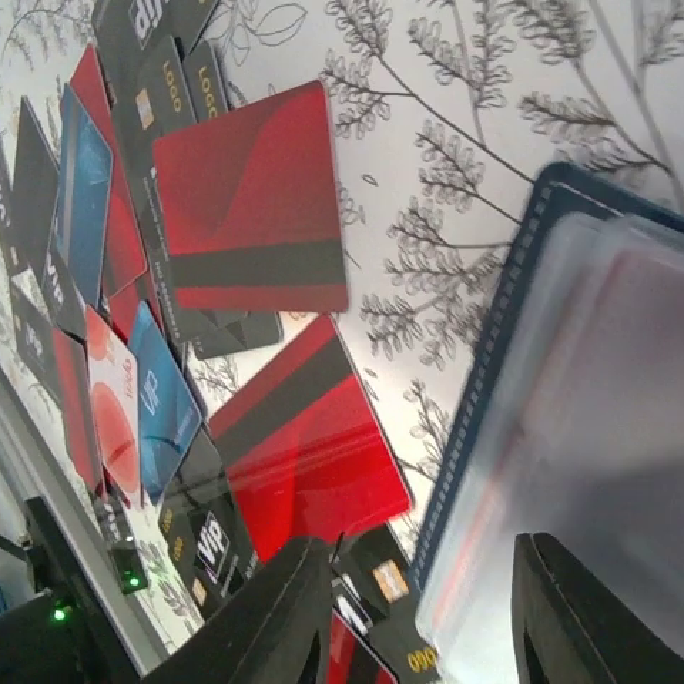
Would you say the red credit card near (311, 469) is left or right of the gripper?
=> Left.
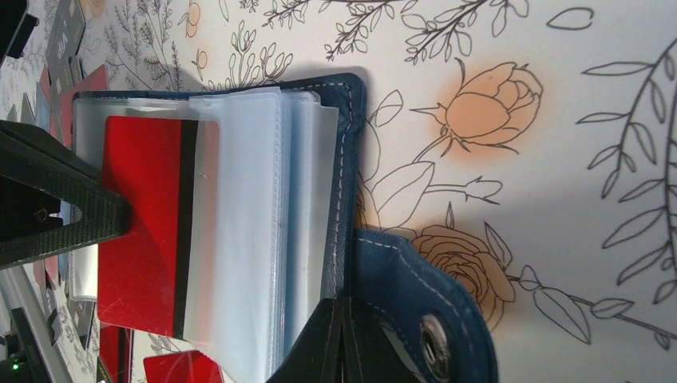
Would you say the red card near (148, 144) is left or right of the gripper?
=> Left.
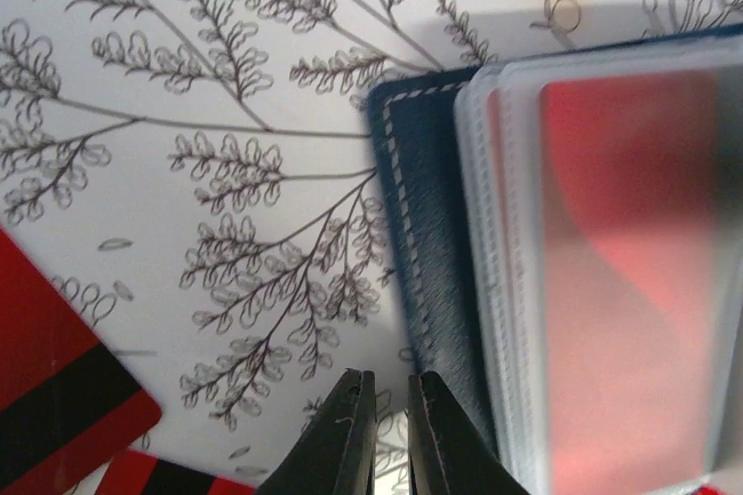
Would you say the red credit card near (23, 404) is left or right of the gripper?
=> Left.
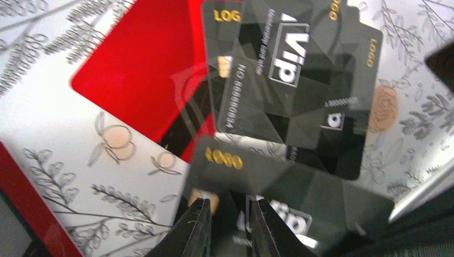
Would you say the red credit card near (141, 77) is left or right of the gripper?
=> Left.
